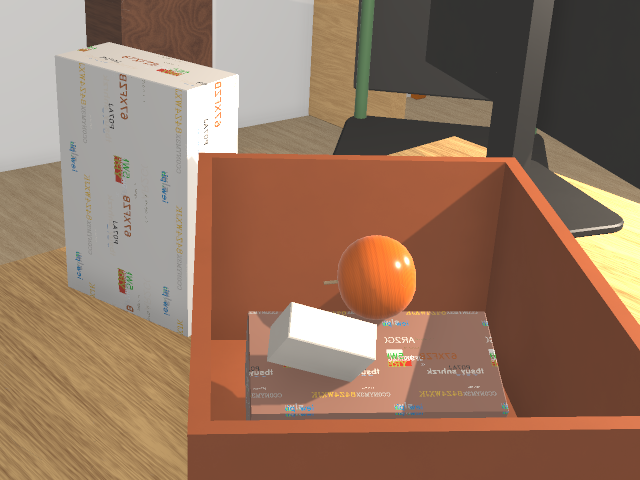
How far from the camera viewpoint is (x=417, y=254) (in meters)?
0.871

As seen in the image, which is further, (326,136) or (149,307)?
(326,136)

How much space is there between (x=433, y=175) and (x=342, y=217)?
0.269 feet

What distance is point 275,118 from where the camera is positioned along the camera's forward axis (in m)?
3.707

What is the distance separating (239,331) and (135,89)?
0.729 feet

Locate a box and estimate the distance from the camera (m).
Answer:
(322, 342), 0.664 m

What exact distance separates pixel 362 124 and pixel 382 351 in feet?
5.226

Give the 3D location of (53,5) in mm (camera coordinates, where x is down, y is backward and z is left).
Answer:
(-693, -3048, 787)

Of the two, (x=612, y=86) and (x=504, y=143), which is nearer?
(x=612, y=86)

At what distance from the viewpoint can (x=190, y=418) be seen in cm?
49.6

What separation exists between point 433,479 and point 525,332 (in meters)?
0.299

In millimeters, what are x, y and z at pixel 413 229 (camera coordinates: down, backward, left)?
(-9, -861, -78)

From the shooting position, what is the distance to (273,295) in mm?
875

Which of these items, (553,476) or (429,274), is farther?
(429,274)

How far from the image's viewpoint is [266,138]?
3541 millimetres

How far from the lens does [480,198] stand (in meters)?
0.855

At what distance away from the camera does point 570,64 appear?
1078mm

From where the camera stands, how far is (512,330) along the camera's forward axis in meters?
0.820
